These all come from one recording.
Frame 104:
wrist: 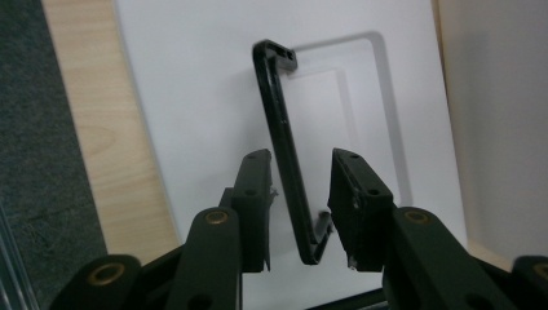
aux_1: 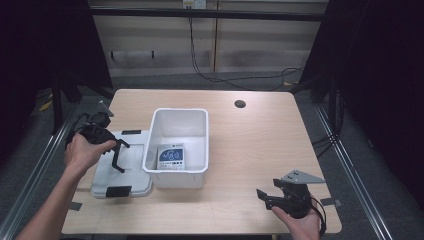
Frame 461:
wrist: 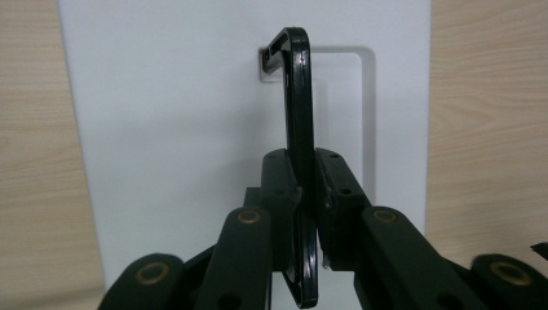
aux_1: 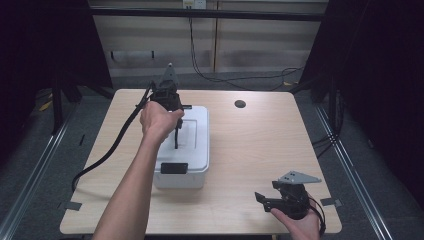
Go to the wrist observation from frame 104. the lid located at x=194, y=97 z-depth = 0.156 meters
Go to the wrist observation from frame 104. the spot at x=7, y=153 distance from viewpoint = 0.787 meters
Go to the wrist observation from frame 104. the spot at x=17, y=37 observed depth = 0.751 meters
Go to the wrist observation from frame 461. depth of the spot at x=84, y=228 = 0.267 meters
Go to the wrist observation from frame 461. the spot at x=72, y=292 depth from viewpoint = 0.276 meters
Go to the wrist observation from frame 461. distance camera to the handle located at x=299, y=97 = 0.092 meters
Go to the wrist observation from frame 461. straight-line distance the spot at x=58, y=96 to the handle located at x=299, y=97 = 0.251 meters
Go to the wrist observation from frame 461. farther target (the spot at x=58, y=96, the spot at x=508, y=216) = the spot at x=508, y=216
